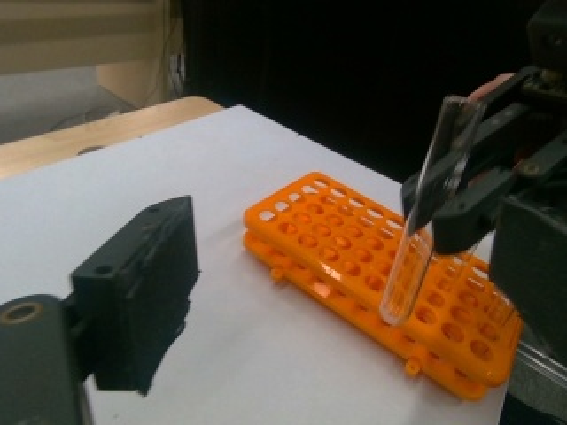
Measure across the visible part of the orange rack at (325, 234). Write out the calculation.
Actual size ≈ 24.3 cm
Edge pixels: (250, 209), (513, 355)
Apparent size = √((513 - 250)² + (355 - 209)²) = 301 px
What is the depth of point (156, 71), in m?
1.776
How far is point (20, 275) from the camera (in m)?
0.309
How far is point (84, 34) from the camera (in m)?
1.474
